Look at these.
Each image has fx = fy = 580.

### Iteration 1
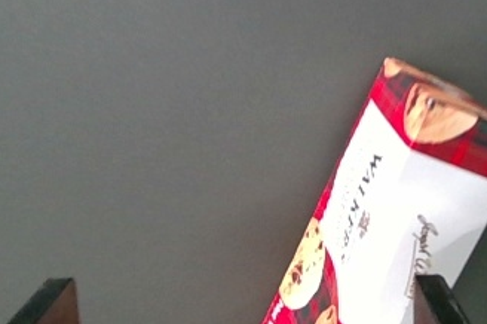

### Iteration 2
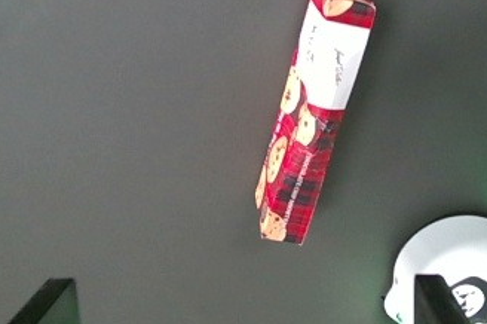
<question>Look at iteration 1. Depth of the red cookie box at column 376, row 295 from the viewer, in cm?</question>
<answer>About 21.2 cm.</answer>
